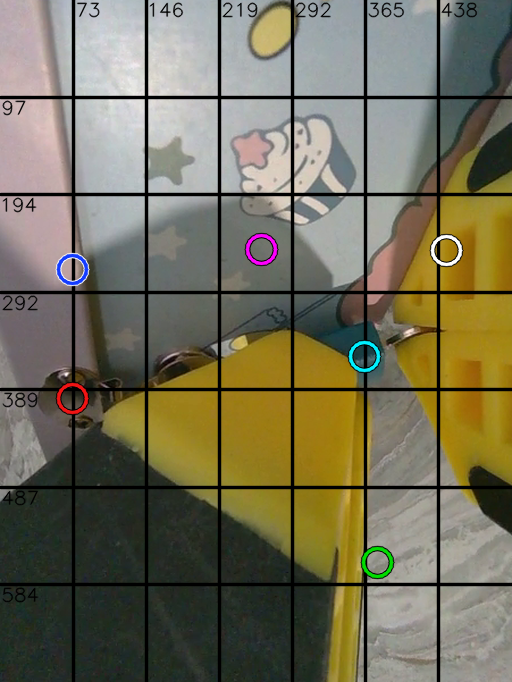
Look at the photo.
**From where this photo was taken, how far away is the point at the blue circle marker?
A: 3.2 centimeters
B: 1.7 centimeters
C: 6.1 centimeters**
C

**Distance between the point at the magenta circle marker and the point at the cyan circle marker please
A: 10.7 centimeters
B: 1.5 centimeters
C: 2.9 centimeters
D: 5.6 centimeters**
C

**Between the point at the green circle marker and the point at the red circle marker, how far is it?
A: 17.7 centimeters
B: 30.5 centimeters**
A

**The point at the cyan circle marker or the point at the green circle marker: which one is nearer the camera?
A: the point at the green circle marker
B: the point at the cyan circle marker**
B

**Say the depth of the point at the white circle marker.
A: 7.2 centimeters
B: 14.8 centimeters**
A

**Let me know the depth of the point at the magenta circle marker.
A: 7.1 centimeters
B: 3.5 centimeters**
A

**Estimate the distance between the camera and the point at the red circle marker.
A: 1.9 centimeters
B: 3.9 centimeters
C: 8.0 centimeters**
C

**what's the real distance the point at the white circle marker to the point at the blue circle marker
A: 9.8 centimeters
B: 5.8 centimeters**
B

